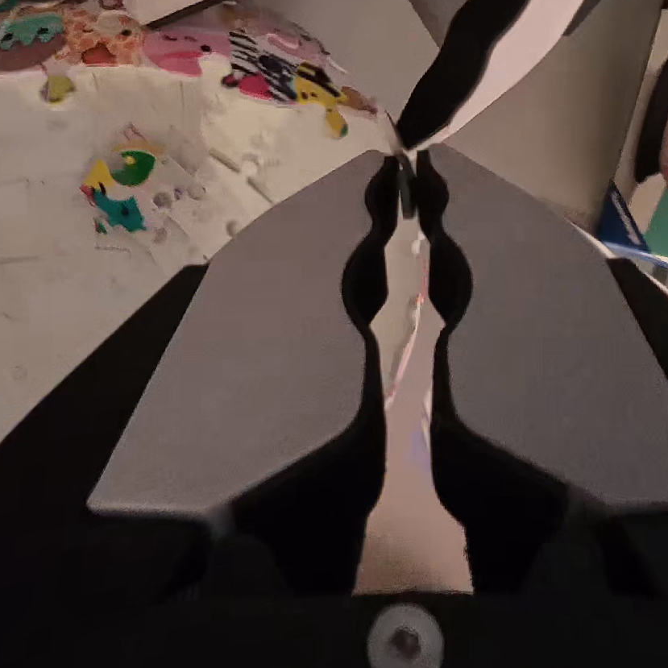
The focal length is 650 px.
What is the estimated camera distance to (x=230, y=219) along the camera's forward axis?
0.393 feet

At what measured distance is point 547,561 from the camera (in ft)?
0.20

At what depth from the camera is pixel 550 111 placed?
315mm

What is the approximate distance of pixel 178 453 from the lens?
76 mm

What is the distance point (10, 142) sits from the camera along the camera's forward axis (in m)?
0.11

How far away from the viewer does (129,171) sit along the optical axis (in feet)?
0.37

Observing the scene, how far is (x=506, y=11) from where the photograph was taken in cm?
14.3

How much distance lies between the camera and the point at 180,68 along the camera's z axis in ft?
0.35
